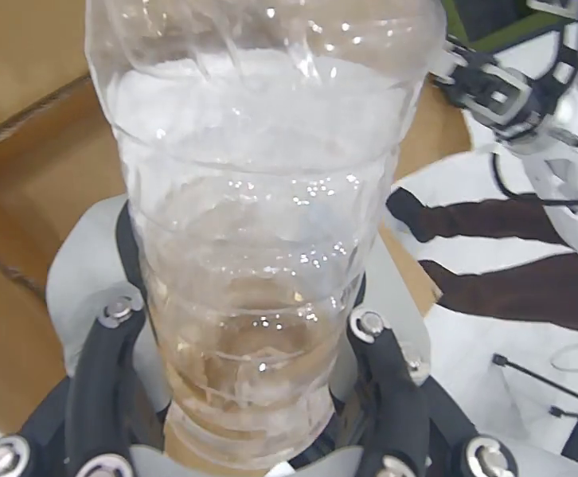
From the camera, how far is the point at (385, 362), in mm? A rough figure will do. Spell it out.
Eighty-seven millimetres
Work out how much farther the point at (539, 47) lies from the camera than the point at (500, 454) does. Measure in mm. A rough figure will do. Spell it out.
One thousand eight hundred thirteen millimetres
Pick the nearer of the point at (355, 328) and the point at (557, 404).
The point at (355, 328)
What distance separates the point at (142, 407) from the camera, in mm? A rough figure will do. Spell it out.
Eighty-four millimetres
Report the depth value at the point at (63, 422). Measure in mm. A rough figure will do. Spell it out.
Seventy-four millimetres
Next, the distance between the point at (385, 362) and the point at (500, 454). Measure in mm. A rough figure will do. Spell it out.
Twenty-seven millimetres
